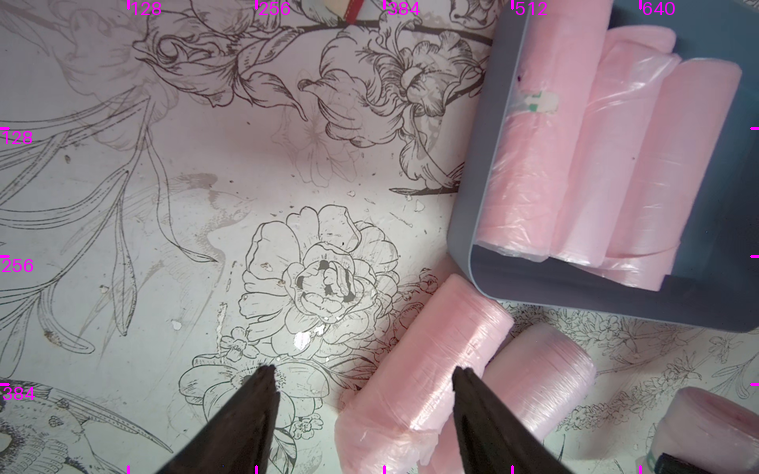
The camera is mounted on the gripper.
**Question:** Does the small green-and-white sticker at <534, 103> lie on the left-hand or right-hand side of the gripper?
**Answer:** Right.

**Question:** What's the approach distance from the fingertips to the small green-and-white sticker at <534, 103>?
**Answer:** 8.9 cm.

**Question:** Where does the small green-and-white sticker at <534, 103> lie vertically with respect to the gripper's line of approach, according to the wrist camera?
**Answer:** Up by 8.2 cm.

